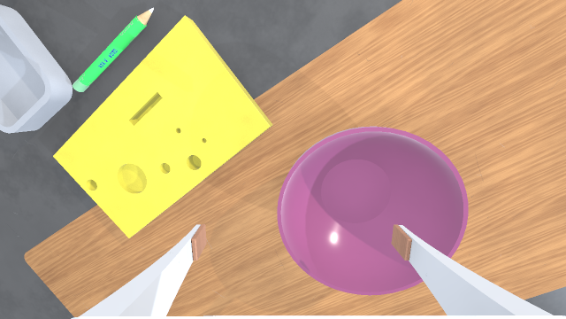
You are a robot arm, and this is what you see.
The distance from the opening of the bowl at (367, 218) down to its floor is 48mm.
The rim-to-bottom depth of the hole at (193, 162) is 11mm.
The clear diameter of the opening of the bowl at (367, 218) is 119mm.
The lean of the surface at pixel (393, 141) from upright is 28 deg.
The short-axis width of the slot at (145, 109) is 7mm.
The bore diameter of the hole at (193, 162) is 14mm.
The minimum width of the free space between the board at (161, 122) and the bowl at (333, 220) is 40mm.
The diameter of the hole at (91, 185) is 12mm.
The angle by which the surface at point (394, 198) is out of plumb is 53 deg.
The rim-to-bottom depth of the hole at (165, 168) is 7mm.
